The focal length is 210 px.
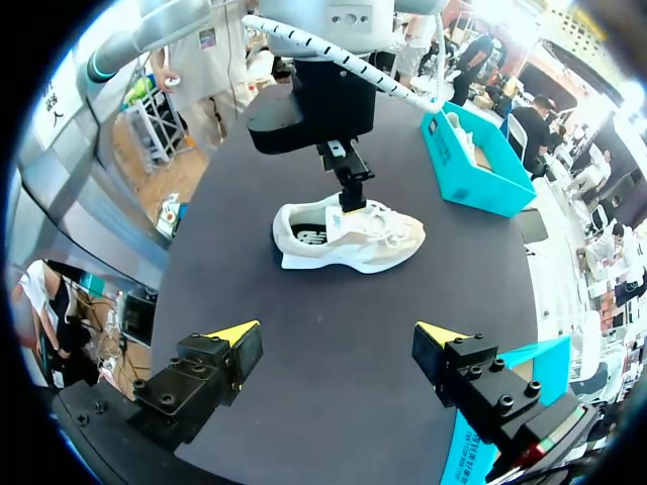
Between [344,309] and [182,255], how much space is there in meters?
0.360

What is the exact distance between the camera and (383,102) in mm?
708

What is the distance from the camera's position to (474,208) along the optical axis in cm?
51.8

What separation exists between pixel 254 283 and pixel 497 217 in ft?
2.258

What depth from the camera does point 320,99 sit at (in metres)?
0.136

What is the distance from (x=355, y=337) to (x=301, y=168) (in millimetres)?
403

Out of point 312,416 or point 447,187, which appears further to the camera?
point 447,187

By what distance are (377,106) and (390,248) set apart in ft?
2.098

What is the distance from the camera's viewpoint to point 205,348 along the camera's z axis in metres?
0.065

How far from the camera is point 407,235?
371mm

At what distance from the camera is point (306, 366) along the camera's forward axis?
322mm

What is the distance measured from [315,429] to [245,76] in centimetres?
128.2

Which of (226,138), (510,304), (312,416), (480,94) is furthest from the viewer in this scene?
(480,94)

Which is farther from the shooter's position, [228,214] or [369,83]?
[228,214]

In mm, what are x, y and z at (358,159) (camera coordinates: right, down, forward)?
(18, -82, 183)

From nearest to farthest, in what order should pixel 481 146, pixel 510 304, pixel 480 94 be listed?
pixel 510 304, pixel 481 146, pixel 480 94

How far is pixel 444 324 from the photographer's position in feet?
1.231

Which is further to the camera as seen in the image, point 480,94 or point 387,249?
point 480,94

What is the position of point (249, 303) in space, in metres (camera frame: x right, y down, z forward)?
(-0.162, 0.100, 0.353)

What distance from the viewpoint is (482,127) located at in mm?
586

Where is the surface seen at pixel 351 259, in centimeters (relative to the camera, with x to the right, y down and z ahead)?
(2.2, 1.8, 36.4)

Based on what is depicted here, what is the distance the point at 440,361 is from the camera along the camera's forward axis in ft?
0.245

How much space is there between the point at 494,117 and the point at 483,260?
177.89 inches
